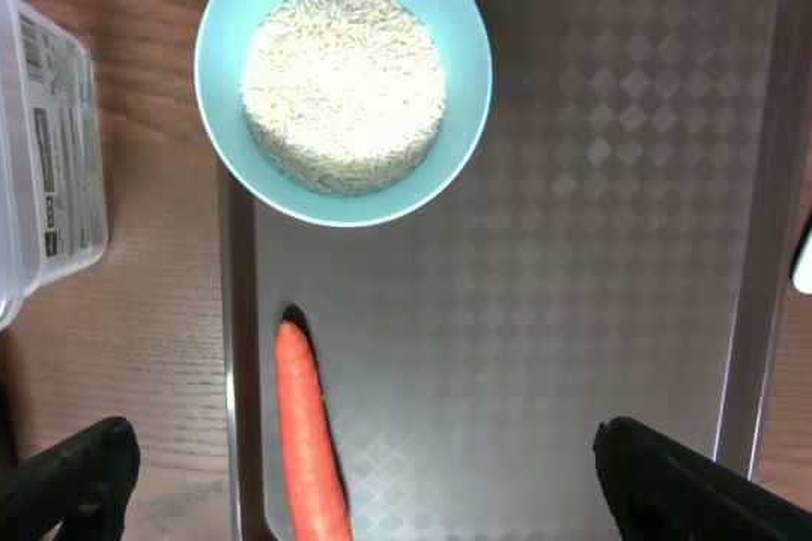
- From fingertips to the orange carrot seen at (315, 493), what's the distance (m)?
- About 0.177 m.
